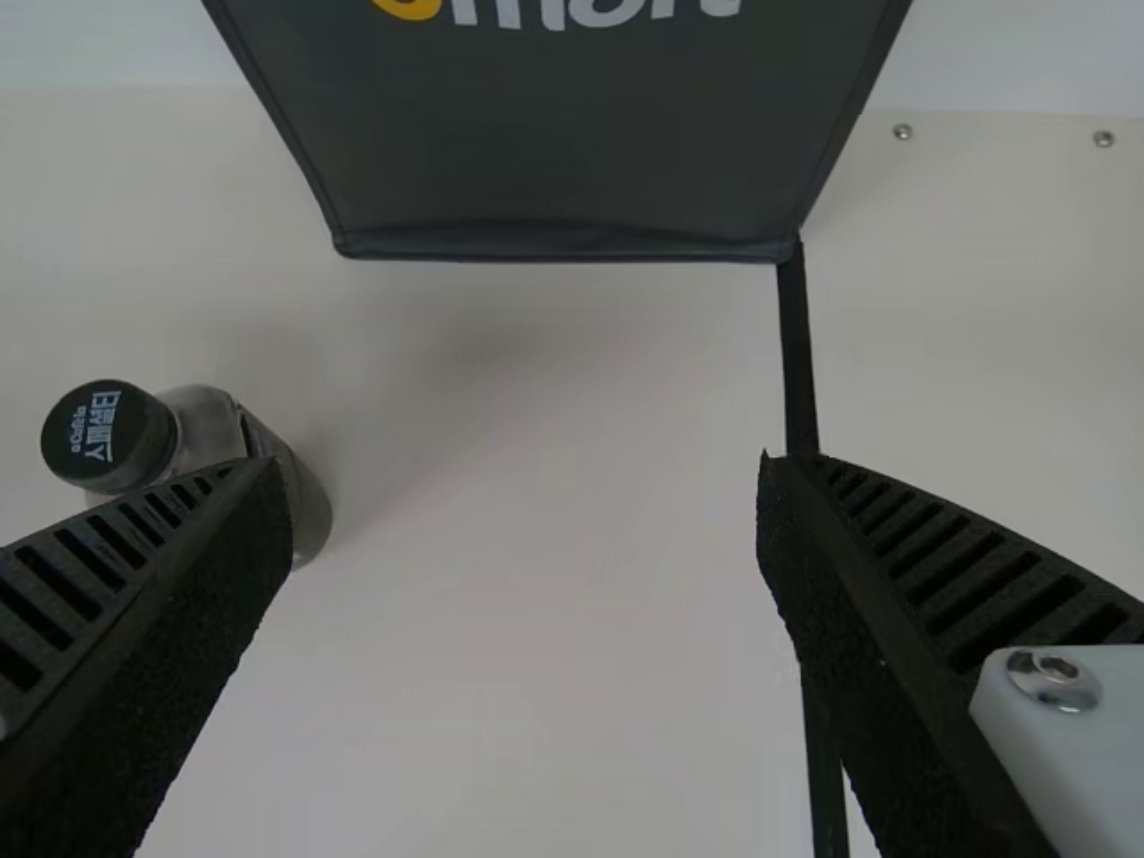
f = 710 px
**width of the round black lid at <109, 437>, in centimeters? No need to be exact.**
Best guess: 4 cm.

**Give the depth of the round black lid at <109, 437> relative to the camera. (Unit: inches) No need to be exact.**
Maybe 10 in.

